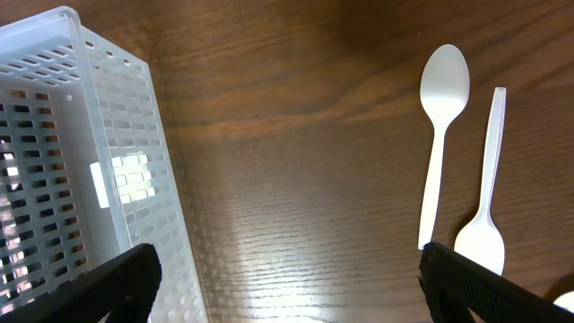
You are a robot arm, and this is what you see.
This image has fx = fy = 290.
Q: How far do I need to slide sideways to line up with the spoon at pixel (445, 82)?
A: Taken left-right from the claw, the spoon at pixel (445, 82) is located 128 millimeters to the right.
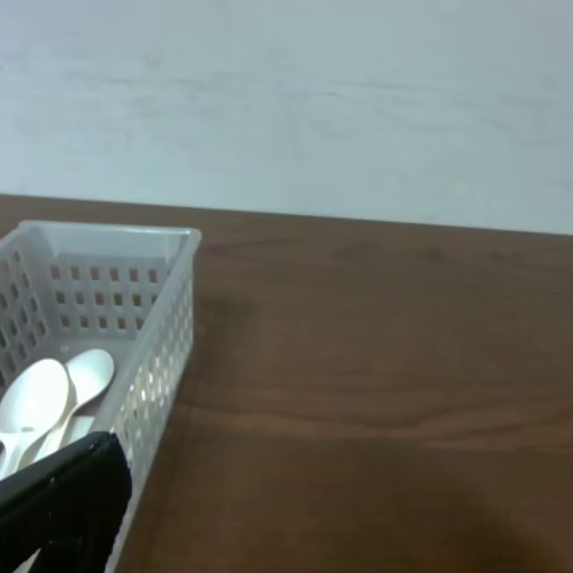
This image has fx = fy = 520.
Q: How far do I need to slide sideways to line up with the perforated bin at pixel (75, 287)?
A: Taken left-right from the claw, the perforated bin at pixel (75, 287) is located 204 millimeters to the left.
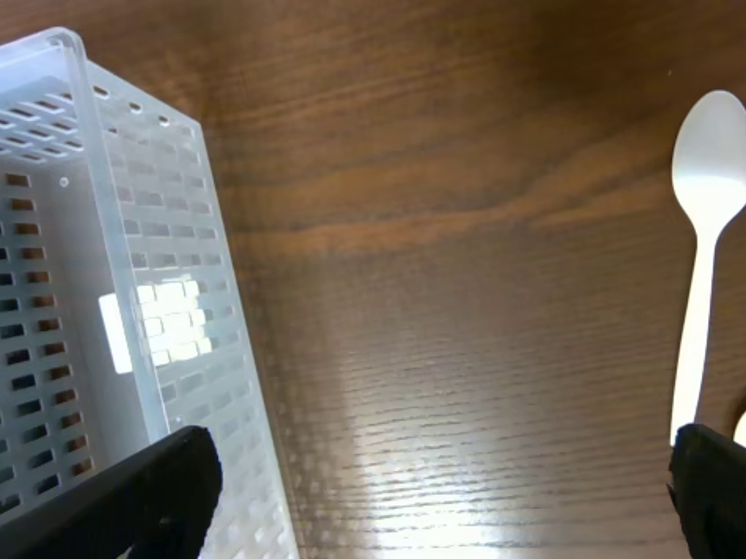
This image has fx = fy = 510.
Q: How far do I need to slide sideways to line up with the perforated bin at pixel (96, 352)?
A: Taken left-right from the claw, the perforated bin at pixel (96, 352) is located 194 millimeters to the left.
